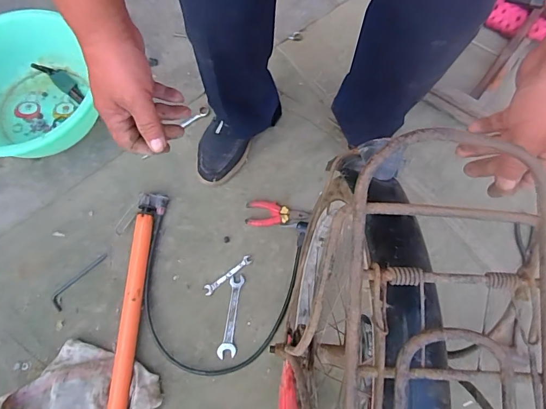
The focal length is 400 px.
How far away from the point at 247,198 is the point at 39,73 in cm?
56.9

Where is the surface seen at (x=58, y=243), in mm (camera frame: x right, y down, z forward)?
(-454, 81, 838)

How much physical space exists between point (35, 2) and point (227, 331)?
3.328ft

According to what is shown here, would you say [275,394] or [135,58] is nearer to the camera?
[135,58]

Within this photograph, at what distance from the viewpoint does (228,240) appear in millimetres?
828

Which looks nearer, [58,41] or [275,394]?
[275,394]

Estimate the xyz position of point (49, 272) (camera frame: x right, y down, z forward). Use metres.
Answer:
(-0.459, 0.139, 0.817)

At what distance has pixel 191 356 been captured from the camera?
0.753 metres

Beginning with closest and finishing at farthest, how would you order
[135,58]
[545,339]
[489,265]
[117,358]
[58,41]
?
[545,339]
[135,58]
[117,358]
[489,265]
[58,41]

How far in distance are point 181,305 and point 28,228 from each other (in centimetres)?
37.4

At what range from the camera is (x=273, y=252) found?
81.6cm

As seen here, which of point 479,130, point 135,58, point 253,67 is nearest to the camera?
point 135,58

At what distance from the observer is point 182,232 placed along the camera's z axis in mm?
838

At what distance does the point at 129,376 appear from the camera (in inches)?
28.56

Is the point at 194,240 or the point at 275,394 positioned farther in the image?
the point at 194,240

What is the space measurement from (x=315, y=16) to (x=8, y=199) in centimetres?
85.7

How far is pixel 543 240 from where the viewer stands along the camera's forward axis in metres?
0.278

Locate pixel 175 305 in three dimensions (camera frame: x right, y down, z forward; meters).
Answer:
(-0.194, 0.199, 0.788)

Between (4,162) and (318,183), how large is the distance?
68.5 centimetres

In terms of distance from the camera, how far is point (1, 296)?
79.7cm

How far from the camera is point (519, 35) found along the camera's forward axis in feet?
3.149

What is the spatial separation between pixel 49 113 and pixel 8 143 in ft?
0.356

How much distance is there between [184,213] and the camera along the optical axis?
2.793 ft
